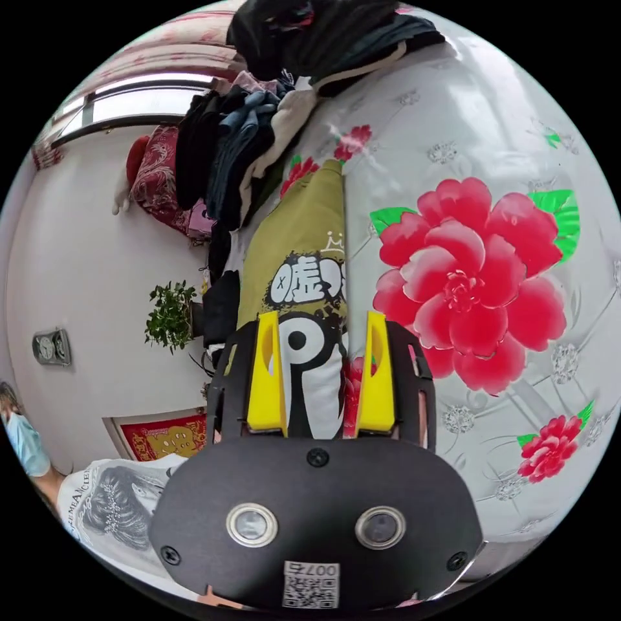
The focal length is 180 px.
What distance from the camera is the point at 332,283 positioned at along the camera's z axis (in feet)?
0.646

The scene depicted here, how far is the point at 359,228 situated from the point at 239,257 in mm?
572

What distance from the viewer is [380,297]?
0.198m

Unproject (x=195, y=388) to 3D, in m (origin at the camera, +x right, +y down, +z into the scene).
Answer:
(-0.989, 0.611, 1.297)

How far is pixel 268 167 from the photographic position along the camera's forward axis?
1.227 ft

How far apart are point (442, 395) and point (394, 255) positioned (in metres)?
0.156

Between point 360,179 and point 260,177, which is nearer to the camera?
point 360,179

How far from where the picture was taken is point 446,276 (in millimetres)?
140

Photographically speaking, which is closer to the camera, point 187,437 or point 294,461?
point 294,461

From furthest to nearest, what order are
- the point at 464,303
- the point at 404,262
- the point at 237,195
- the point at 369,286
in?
the point at 237,195, the point at 369,286, the point at 404,262, the point at 464,303

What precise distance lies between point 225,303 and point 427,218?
645 mm

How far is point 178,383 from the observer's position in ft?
3.967

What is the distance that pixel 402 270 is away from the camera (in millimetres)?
175

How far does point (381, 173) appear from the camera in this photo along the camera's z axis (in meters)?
0.180

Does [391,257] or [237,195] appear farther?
[237,195]

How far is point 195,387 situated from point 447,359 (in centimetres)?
170.4

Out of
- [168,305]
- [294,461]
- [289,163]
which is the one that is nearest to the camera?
[294,461]

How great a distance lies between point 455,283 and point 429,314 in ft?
0.132

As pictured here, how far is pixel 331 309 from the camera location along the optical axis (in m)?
0.194

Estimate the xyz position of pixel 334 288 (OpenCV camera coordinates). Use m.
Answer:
(0.026, -0.031, 0.197)

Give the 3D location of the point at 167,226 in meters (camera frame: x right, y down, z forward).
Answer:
(-1.146, -0.724, 1.068)

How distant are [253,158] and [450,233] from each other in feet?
1.596

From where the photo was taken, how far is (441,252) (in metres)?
0.141
